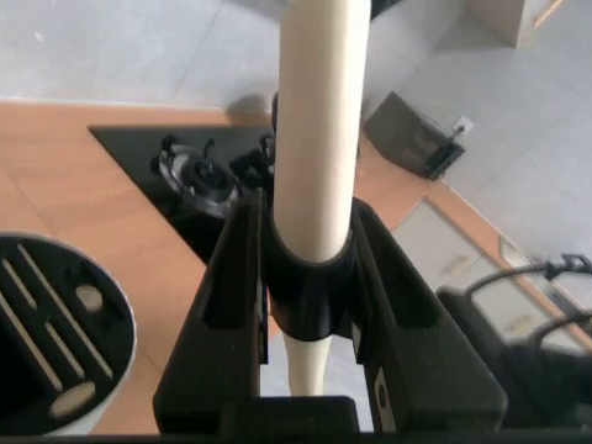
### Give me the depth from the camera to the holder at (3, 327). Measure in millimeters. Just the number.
219

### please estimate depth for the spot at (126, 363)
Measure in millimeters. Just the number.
250

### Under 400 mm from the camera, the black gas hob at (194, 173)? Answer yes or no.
no

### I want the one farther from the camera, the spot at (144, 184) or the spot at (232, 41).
spot at (232, 41)

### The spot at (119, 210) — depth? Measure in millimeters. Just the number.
636

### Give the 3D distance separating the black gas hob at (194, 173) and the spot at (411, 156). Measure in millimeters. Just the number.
1324

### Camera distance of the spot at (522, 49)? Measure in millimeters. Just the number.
1806

